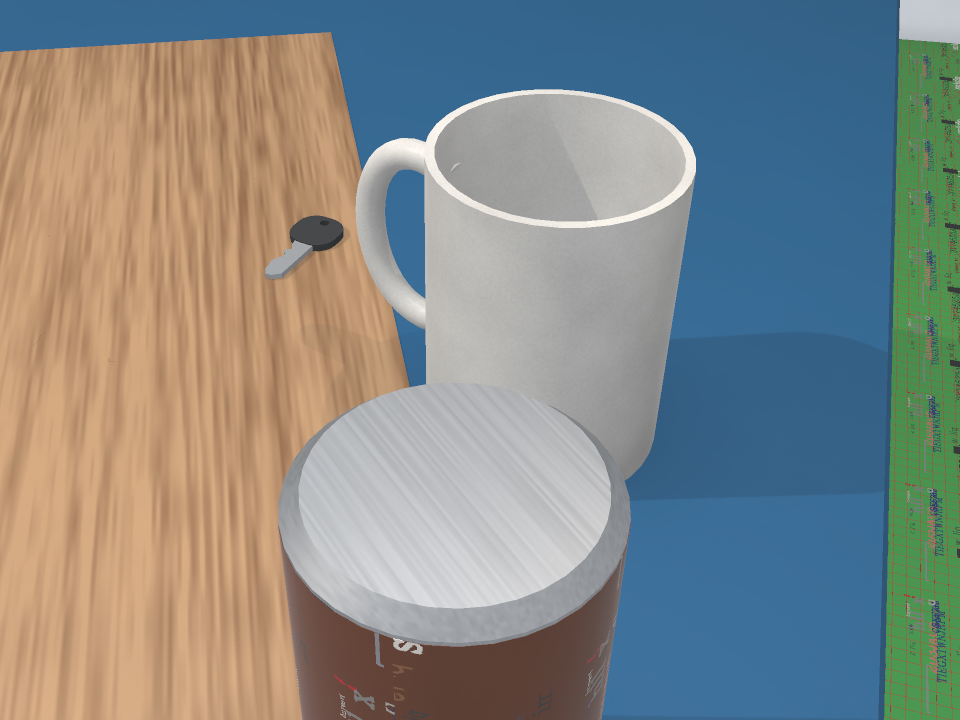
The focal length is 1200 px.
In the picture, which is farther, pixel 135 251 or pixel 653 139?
pixel 135 251

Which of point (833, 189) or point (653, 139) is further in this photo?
point (833, 189)

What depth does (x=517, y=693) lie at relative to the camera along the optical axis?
21.4 centimetres

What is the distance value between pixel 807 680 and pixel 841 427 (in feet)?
0.36

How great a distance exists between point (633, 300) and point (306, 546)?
0.16 metres

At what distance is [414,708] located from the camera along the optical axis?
0.703ft

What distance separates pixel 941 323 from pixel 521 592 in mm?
1858

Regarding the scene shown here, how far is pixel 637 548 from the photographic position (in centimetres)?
37.5

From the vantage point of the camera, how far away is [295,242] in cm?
49.4

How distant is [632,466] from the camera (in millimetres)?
396

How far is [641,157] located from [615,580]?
19.4cm

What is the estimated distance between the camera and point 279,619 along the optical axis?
350 mm

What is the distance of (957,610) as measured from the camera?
1470 mm

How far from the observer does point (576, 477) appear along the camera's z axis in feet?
0.74

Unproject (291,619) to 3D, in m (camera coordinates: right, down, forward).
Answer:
(-0.036, 0.050, 0.233)

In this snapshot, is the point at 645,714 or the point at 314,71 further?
the point at 314,71

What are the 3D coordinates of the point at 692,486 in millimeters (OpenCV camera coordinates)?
(70, 42, 396)

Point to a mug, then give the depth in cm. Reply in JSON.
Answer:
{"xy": [545, 278], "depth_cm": 33.2}
